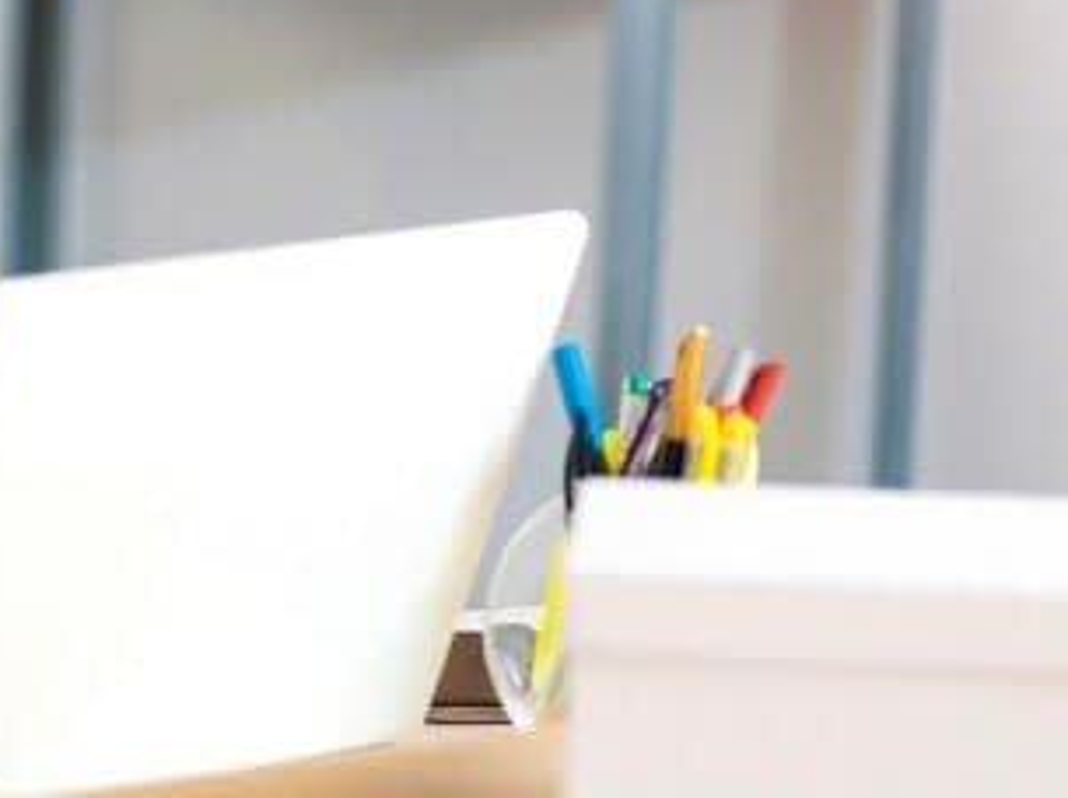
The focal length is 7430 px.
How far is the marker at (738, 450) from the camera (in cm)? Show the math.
Edge pixels: (744, 413), (738, 488)
Physical size parallel to the image plane ≈ 2.8 cm
Apparent size = √((744 − 738)² + (488 − 413)²) = 75 px
Depth = focal length × physical size / apparent size = 7430 × 2.8 / 75 = 277.4 cm
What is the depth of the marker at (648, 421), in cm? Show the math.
Edge pixels: (664, 377), (628, 478)
Physical size parallel to the image plane ≈ 4.0 cm
Apparent size = √((664 − 628)² + (478 − 377)²) = 107 px
Depth = focal length × physical size / apparent size = 7430 × 4.0 / 107 = 277.8 cm
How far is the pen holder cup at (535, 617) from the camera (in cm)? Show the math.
Edge pixels: (537, 507), (526, 726)
Physical size parallel to the image plane ≈ 8.4 cm
Apparent size = √((537 − 526)² + (726 − 507)²) = 219 px
Depth = focal length × physical size / apparent size = 7430 × 8.4 / 219 = 285.0 cm
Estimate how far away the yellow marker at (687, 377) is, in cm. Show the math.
Edge pixels: (695, 325), (683, 444)
Physical size parallel to the image plane ≈ 4.5 cm
Apparent size = √((695 − 683)² + (444 − 325)²) = 120 px
Depth = focal length × physical size / apparent size = 7430 × 4.5 / 120 = 278.6 cm
